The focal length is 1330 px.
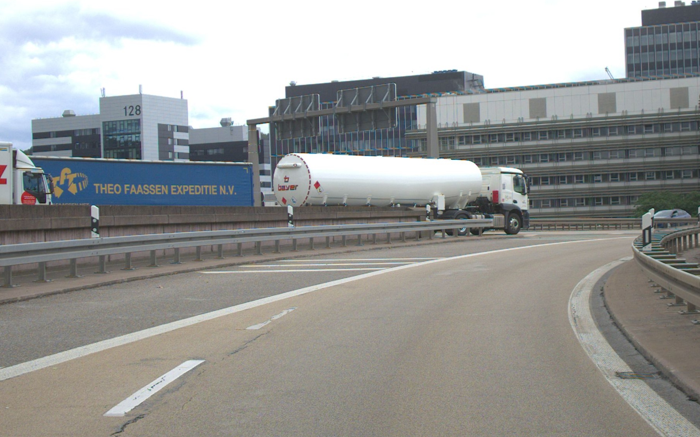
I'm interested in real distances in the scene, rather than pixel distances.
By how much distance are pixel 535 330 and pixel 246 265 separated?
13.8 m

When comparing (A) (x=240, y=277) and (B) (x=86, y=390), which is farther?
(A) (x=240, y=277)

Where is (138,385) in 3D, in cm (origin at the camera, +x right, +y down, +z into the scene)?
(-171, 134, 1080)

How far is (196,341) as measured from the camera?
14101 mm

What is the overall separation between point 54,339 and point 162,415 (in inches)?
197

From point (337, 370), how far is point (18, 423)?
364 cm

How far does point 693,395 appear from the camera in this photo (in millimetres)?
10360

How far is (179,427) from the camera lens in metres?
8.88

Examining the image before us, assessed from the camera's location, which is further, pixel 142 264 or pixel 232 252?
pixel 232 252

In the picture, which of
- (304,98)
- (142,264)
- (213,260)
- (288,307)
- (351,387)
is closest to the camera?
(351,387)

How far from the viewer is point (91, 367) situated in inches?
465

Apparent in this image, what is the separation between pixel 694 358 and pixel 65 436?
6.20 meters

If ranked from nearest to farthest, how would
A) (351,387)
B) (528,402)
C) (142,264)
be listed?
(528,402) < (351,387) < (142,264)

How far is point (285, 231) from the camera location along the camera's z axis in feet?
109

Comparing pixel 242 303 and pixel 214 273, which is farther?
pixel 214 273

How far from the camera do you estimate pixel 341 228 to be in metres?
37.4

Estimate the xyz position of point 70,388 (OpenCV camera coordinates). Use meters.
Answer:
(-2.21, 1.33, 10.52)

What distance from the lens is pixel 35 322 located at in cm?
1573

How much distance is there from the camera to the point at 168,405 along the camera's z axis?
983 cm

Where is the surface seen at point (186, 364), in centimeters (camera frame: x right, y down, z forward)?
(-148, 132, 1211)

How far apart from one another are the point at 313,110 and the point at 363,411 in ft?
226

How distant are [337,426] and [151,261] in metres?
20.2

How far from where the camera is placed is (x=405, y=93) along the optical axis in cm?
7315
